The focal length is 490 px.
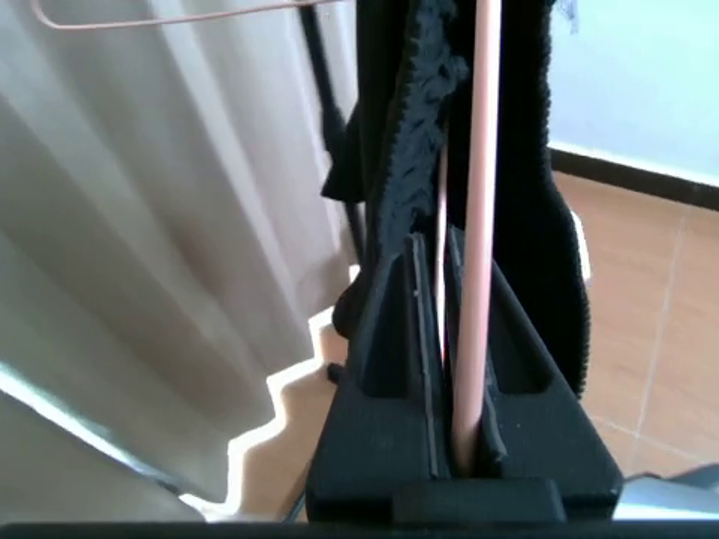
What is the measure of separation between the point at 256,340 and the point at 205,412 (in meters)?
0.191

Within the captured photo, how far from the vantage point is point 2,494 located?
70.8cm

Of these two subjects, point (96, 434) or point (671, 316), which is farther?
point (671, 316)

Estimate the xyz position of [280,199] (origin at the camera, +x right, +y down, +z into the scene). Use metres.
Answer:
(-0.165, -0.151, 1.064)

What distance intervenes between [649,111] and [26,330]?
1.554 metres

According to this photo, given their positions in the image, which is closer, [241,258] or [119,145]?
[119,145]

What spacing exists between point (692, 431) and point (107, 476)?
1.227m

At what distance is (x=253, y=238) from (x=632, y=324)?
3.344 feet

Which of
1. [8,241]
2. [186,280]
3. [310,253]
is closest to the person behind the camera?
[8,241]

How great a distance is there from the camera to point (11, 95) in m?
0.517

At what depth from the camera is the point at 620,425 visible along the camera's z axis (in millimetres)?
1112

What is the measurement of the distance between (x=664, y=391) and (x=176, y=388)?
3.721 ft

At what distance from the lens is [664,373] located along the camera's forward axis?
3.865 feet

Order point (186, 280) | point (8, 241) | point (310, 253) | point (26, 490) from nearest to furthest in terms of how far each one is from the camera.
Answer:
point (8, 241) → point (26, 490) → point (186, 280) → point (310, 253)

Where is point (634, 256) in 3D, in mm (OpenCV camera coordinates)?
(829, -39, 1392)

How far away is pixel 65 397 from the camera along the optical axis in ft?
2.284

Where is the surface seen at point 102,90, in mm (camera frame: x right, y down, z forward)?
(-325, -229, 642)

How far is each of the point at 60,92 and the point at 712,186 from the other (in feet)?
5.366

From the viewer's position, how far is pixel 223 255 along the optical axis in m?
0.936

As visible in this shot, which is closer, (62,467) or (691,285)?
(62,467)

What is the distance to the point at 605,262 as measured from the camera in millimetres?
1395

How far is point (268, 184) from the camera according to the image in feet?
3.352

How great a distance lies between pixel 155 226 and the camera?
0.804 m
